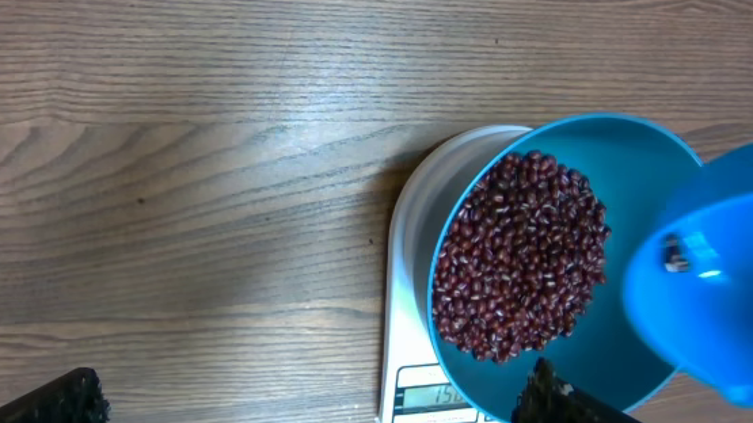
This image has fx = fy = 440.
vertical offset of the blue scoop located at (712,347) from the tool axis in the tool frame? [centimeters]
down 3 centimeters
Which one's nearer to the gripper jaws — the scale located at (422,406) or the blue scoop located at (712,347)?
the blue scoop
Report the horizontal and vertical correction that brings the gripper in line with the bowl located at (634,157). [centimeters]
right 17 centimeters and up 1 centimeter
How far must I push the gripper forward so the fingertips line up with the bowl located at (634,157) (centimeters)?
16 centimeters
